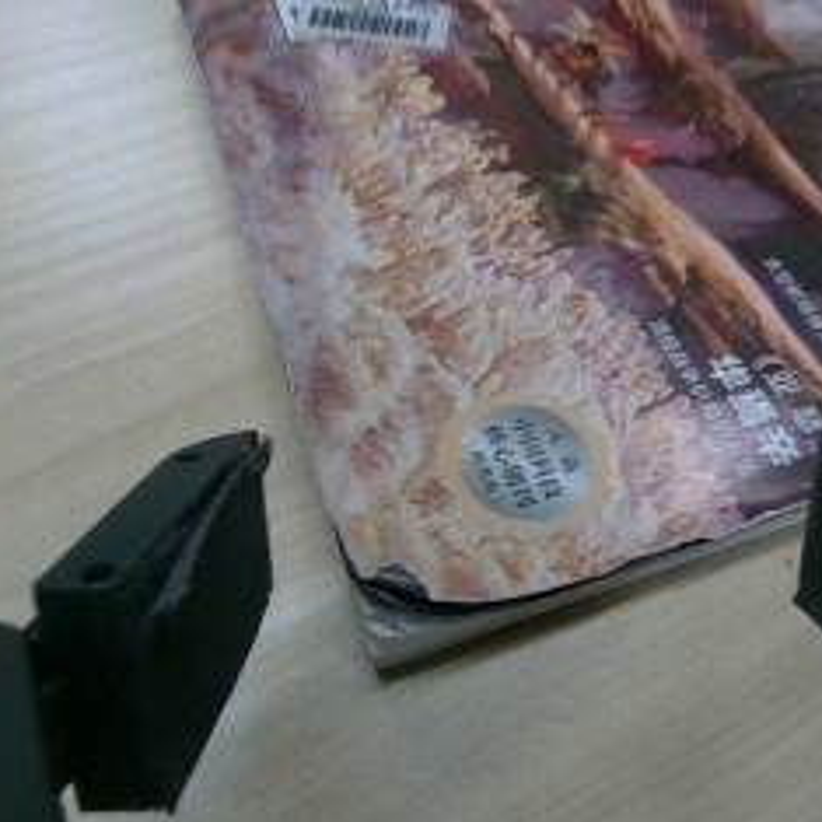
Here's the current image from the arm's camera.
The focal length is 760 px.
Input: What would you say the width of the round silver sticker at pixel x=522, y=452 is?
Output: Approximately 2.3 cm
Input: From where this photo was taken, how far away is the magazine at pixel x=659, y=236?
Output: Approximately 16.9 cm
